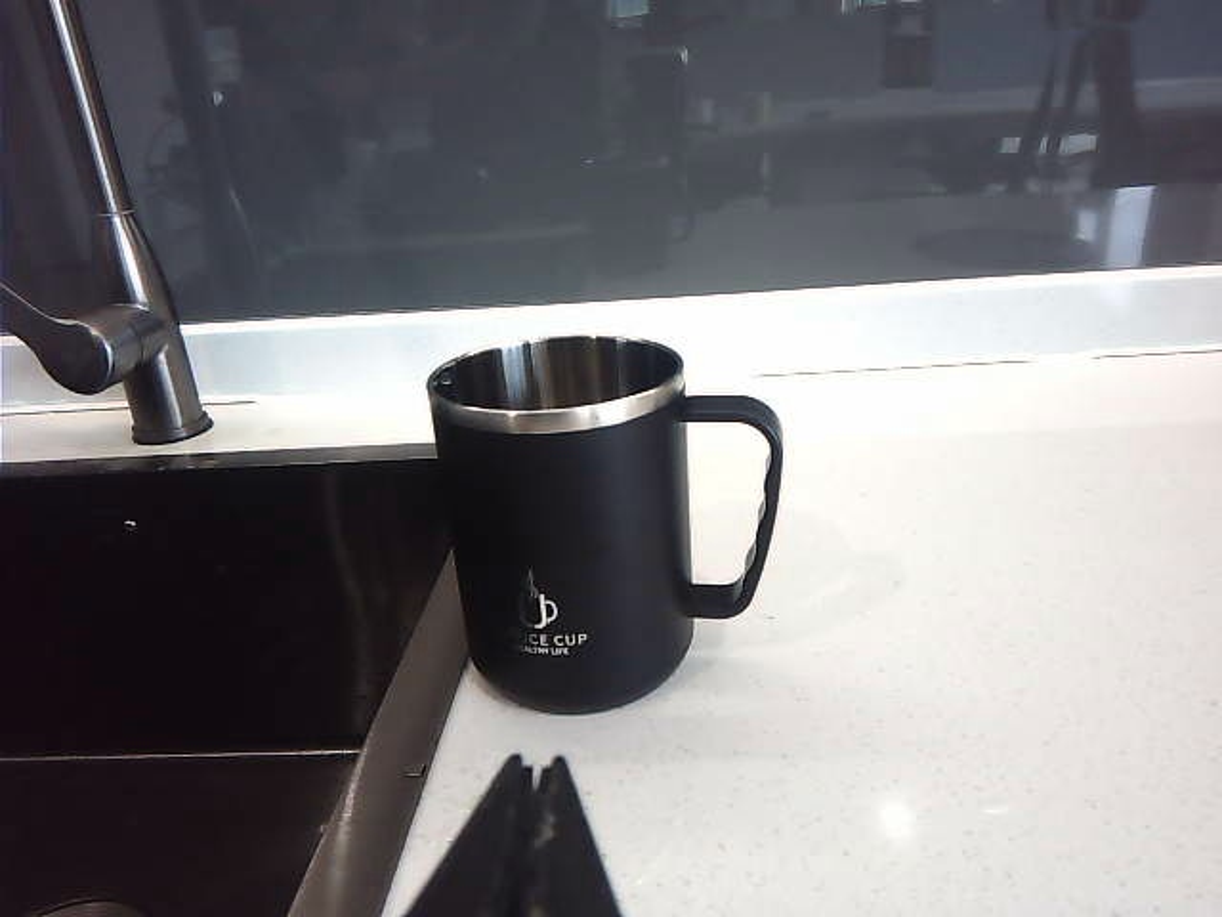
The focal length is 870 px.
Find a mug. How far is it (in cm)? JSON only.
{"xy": [562, 430], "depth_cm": 24.6}
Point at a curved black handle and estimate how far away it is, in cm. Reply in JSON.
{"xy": [728, 600], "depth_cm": 29.9}
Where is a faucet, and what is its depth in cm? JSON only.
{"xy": [125, 342], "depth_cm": 50.9}
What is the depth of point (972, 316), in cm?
58.6
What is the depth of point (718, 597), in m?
0.301
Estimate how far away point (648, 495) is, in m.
0.267
